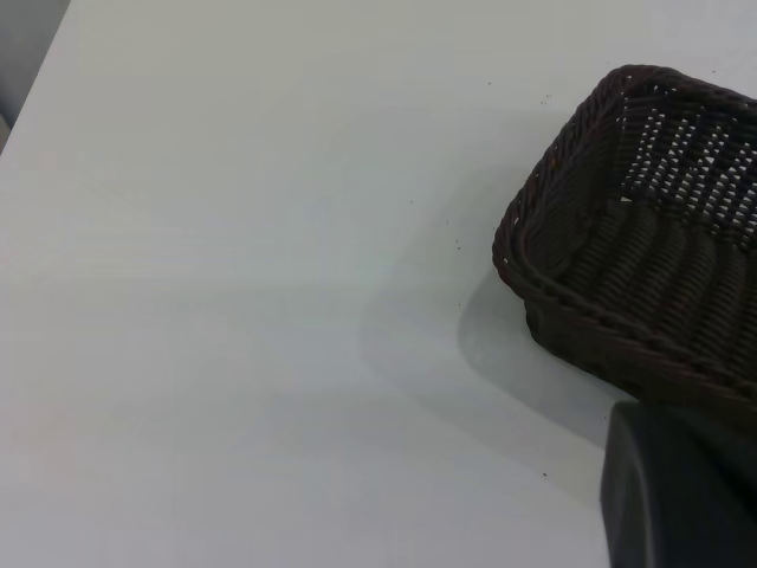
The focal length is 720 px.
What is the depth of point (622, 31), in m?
0.636
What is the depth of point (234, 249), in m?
0.503
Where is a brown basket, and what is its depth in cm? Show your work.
Position in the image: (627, 239)
Opposite edges: (625, 68), (625, 389)
Size in pixels = 389 - 68 = 321 px
Physical size: about 21.1 cm
Distance from the camera = focal length * physical size / size in pixels = 720 * 21.1 / 321 = 47.3 cm
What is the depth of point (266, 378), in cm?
45.2
